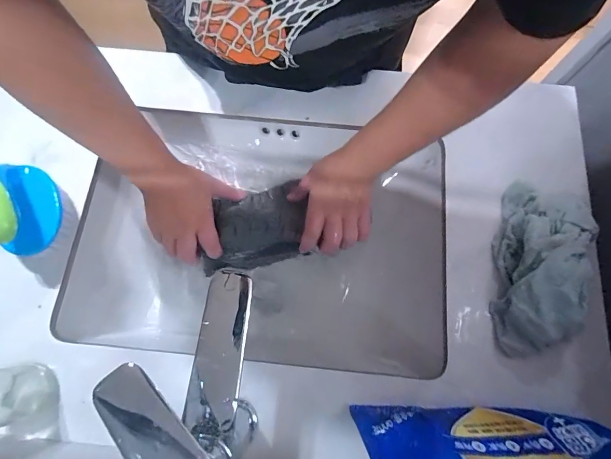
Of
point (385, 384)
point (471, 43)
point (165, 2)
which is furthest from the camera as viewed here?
point (385, 384)

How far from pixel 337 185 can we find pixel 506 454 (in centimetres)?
30.6

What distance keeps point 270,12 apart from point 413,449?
371 millimetres

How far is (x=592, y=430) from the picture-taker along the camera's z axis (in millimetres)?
297

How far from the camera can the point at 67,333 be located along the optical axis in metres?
0.413

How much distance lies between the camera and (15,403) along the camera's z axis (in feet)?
1.126

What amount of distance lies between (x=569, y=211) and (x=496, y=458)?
0.265 meters

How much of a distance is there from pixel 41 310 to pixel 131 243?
5.12 inches

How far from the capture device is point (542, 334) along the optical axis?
0.355 meters

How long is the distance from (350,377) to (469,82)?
314 mm

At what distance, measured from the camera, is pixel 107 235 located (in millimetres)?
462

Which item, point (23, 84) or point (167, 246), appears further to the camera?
point (167, 246)

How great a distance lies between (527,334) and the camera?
36.2cm

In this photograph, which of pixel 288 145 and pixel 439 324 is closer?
pixel 439 324

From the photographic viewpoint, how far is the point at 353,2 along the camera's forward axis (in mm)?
257

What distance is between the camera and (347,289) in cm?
51.1

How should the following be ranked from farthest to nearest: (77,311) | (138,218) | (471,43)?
1. (138,218)
2. (77,311)
3. (471,43)

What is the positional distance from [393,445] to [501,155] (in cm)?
42.7

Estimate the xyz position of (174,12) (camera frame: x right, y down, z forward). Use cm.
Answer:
(-10.0, -16.5, 26.5)

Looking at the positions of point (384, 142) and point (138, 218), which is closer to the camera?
point (384, 142)

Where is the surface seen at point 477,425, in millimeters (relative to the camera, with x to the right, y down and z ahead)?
(156, 177, 315)

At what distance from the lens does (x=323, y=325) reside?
20.01 inches

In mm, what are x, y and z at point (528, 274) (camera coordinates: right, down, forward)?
(232, 47, 362)
